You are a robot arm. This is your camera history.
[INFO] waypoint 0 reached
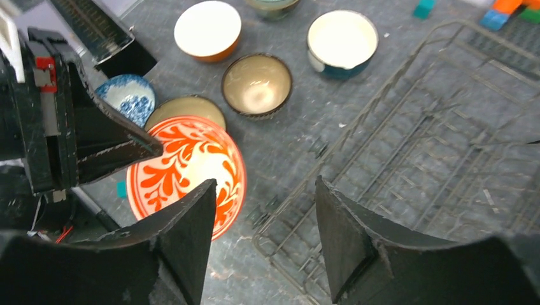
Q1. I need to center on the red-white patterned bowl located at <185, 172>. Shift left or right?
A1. Left

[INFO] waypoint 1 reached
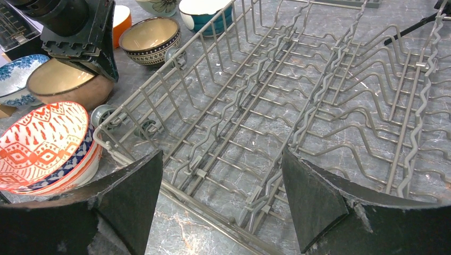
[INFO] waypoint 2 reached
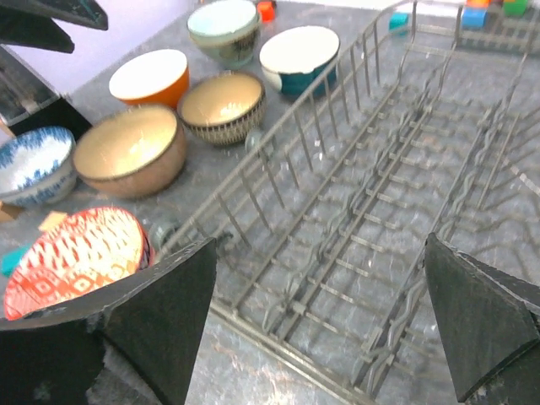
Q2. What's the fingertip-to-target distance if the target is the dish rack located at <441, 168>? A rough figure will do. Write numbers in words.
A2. Two hundred ninety millimetres

